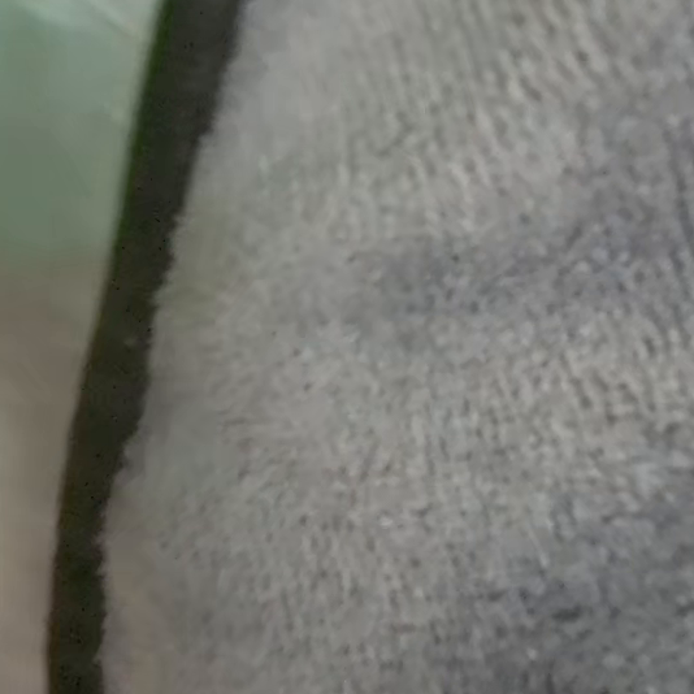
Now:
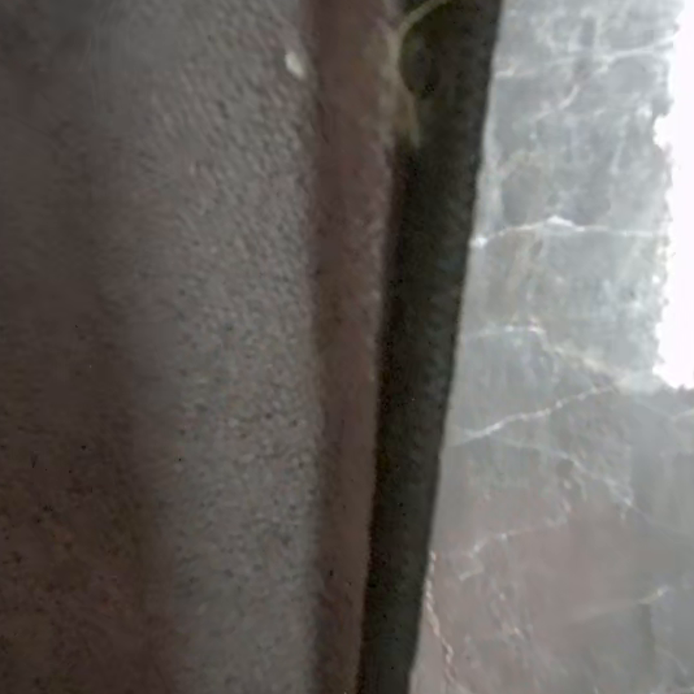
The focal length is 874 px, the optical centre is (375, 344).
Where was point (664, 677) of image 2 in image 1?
out of view
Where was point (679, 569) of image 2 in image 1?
out of view
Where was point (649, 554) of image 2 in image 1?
out of view
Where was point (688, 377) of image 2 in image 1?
out of view
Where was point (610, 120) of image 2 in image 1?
out of view
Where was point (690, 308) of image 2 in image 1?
out of view
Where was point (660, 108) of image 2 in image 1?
out of view
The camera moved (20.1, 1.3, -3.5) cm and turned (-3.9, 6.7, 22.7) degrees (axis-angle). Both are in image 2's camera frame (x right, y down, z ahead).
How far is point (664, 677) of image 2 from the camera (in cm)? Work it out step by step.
In image 1: out of view, so can't triangulate
Depth ≈ 14.1 cm
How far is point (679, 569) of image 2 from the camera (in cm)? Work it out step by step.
In image 1: out of view, so can't triangulate
Depth ≈ 13.6 cm
